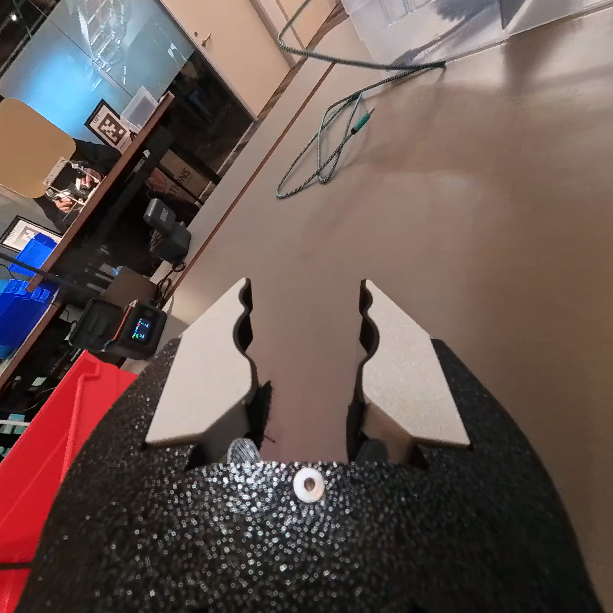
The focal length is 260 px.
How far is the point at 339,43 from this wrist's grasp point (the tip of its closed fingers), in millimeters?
612

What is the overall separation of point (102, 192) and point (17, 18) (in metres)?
2.71

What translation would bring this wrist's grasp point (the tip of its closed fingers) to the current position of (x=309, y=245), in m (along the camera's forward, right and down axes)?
(0.111, 0.003, -0.047)

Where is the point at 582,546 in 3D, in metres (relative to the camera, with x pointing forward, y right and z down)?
(0.087, 0.094, 0.081)

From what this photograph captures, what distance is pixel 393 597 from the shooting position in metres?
0.04

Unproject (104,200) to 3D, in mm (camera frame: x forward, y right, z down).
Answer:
(1353, -1064, -560)

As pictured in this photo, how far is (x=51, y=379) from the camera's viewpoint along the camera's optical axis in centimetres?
187.6

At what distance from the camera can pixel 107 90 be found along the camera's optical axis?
2719 mm

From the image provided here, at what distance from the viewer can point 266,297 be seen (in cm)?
26.8

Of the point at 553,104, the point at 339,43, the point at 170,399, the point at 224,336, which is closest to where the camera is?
the point at 170,399

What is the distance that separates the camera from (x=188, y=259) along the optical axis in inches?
18.65

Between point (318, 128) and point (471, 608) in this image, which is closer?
point (471, 608)

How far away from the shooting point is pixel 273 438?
0.18 m

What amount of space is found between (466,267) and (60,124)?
158.08 inches

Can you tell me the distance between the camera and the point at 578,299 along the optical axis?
0.12 meters

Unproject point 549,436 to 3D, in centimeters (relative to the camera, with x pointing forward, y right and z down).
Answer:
(10.3, 9.7, 5.2)

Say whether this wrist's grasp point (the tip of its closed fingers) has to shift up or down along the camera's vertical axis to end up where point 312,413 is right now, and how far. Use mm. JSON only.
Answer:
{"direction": "down", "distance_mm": 88}

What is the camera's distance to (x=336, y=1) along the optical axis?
370.8 cm

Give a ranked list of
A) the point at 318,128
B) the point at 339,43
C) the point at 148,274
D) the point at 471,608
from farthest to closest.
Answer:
1. the point at 148,274
2. the point at 339,43
3. the point at 318,128
4. the point at 471,608

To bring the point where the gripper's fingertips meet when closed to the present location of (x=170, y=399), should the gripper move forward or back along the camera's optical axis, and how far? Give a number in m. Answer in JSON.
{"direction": "back", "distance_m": 0.082}

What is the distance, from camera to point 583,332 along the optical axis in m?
0.11

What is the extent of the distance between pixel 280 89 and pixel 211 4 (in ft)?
3.46

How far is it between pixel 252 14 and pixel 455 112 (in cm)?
463.9

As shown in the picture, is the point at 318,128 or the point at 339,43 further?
the point at 339,43

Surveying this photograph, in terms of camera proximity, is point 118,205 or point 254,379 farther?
point 118,205

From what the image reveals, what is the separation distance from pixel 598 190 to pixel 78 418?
304 mm

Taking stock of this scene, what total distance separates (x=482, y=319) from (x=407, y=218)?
99 millimetres
